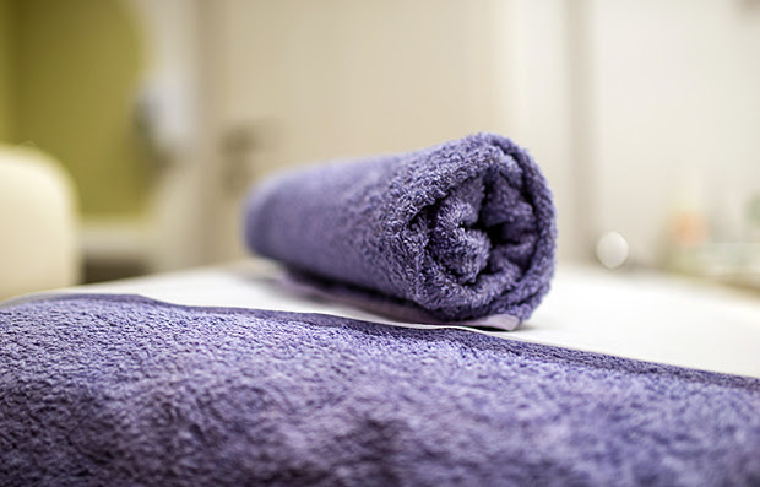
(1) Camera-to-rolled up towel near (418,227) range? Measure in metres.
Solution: 0.398
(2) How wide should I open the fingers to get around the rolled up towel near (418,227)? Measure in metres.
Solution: 0.116
